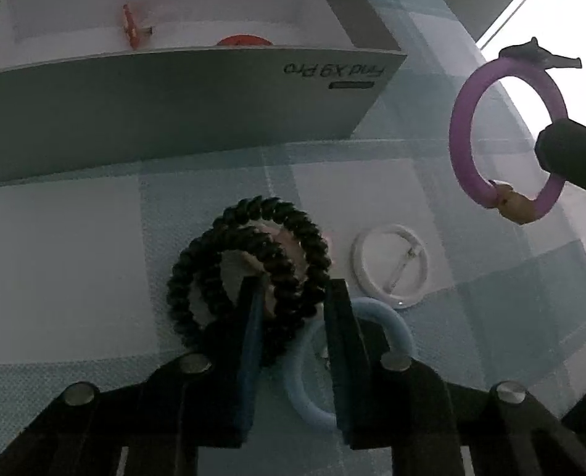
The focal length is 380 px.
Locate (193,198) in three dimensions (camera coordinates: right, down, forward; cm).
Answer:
(-4.2, -1.6, 15.6)

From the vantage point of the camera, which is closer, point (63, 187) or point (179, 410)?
point (179, 410)

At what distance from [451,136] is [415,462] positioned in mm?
80

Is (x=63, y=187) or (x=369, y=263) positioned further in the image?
(x=369, y=263)

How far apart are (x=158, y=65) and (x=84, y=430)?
10.4 cm

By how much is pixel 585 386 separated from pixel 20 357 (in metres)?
0.30

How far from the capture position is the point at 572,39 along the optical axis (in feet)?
1.31

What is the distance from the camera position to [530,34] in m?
0.39

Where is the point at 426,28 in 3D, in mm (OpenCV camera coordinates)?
(112, -171, 267)

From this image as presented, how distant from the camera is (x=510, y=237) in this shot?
0.673ft

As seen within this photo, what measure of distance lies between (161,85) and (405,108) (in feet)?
0.52

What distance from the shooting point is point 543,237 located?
215mm

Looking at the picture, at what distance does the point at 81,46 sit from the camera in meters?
0.16

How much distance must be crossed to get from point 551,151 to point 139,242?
0.15 metres

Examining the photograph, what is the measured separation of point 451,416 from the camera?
0.204 feet

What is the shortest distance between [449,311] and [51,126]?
0.620 feet

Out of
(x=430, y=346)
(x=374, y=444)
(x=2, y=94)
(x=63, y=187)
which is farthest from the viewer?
(x=430, y=346)

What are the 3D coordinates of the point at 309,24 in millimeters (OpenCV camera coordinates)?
(10, -123, 195)

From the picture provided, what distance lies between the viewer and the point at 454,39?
274 millimetres

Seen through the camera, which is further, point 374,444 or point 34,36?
point 34,36

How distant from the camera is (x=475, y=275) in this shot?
18.6 centimetres

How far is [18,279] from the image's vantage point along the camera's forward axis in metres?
0.12

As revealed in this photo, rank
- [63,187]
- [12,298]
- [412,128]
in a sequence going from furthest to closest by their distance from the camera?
1. [412,128]
2. [63,187]
3. [12,298]
